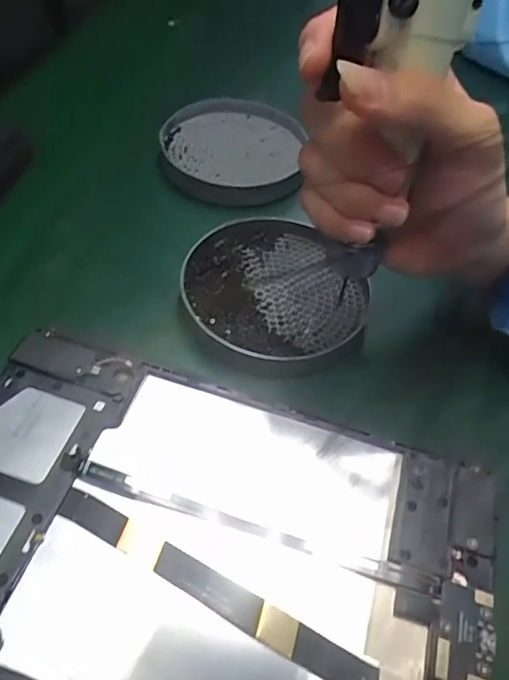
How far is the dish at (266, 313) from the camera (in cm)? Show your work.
Edge pixels: (180, 296), (370, 296)
Real size ≈ 11.6 cm
Apparent size = 370 - 180 = 190 px
Focal length ≈ 540 px
Distance = focal length * real size / apparent size = 540 * 11.6 / 190 = 33.0 cm
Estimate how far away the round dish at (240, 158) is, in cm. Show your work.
Edge pixels: (159, 142), (305, 142)
Real size ≈ 11.7 cm
Apparent size = 305 - 159 = 146 px
Distance = focal length * real size / apparent size = 540 * 11.7 / 146 = 43.3 cm
